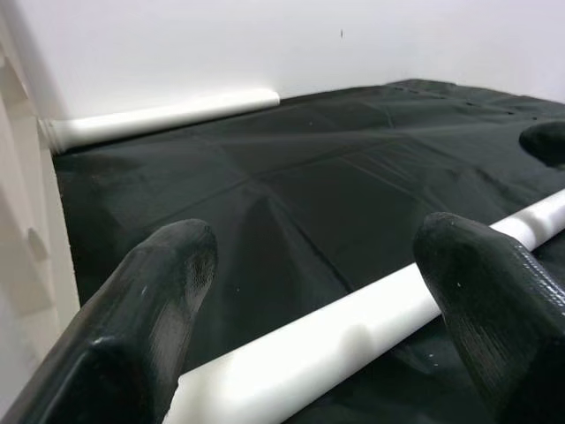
Q: Pick the nearer of the point at column 135, row 261 and the point at column 354, row 296.
A: point at column 135, row 261
Q: Is it the point at column 131, row 56 or the point at column 273, row 204 that's closer to the camera?
A: point at column 273, row 204
Q: Depth of the point at column 156, row 202 from the viewer (millimeters)? Just the number.
A: 326
Q: What depth would a depth sensor at the camera report for the point at column 130, row 231 (millimeters)? Just the number.
A: 284
Q: I'm wondering how far the point at column 131, row 56 is from the point at column 156, row 202. [millimeters] Just the number.
A: 287
Q: What's the camera depth reading for the point at column 81, row 222 (millimeters)? Just the number.
A: 299
Q: how far the point at column 354, row 296 from the point at column 81, row 222
[millimeters] Just the number.
A: 240
Q: how far away is the point at column 135, row 261 from the point at column 273, row 204
[millimeters] Just the number.
A: 243
